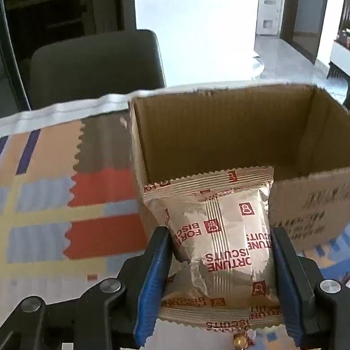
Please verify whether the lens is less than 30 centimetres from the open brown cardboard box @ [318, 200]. Yep
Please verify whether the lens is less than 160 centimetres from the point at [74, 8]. Nope
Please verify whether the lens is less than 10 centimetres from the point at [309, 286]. Yep
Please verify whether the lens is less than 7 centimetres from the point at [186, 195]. Nope
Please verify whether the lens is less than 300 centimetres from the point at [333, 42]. Yep
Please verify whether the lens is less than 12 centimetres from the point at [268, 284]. Yep
